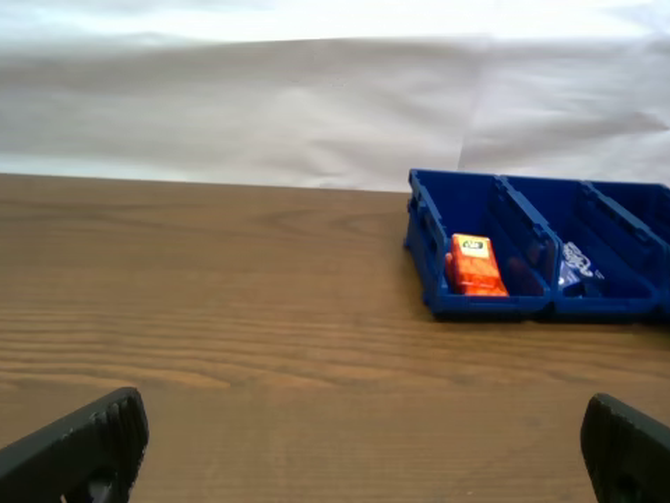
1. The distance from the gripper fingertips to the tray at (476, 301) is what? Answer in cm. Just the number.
29.8
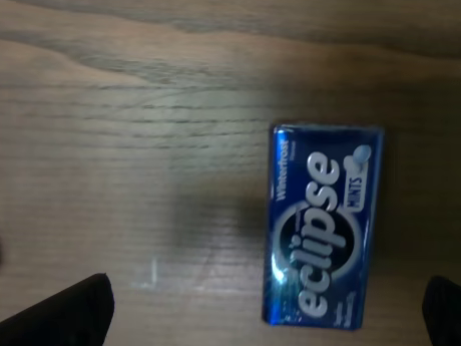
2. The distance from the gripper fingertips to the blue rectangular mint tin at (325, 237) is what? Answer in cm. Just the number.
2.9
